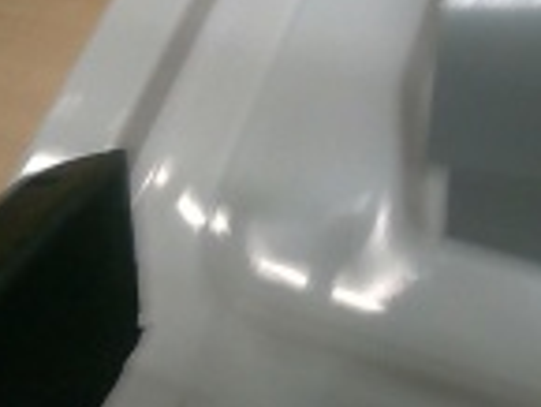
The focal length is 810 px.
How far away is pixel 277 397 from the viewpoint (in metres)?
0.132

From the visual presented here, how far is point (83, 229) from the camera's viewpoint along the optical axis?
0.080 m

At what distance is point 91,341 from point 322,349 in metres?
0.059

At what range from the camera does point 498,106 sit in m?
0.116

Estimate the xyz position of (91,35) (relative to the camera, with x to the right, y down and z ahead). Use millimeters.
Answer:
(-36, -35, 172)

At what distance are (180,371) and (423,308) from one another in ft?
0.135

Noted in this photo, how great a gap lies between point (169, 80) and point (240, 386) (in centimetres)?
6.3

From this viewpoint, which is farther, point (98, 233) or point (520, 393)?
point (520, 393)

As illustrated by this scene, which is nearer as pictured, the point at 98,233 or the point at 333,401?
the point at 98,233

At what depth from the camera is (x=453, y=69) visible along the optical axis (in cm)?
11.7

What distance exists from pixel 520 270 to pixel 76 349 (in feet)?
0.264

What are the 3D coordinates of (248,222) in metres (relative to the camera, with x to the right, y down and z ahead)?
(-0.003, 0.003, 0.147)

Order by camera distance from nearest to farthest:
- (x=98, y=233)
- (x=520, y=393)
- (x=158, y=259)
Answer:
1. (x=98, y=233)
2. (x=520, y=393)
3. (x=158, y=259)

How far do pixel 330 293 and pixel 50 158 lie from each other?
6.1 cm

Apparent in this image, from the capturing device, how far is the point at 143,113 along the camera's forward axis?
0.528 ft

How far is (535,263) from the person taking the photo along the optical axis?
13.3cm

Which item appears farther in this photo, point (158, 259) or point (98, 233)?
point (158, 259)

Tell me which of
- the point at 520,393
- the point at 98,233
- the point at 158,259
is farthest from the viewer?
the point at 158,259

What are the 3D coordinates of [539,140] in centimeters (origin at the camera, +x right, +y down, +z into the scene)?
(4.0, -0.9, 11.5)

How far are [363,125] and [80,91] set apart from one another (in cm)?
5.7

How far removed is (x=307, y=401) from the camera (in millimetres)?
131

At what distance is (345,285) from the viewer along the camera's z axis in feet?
0.452

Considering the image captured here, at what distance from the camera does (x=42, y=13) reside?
0.177 metres
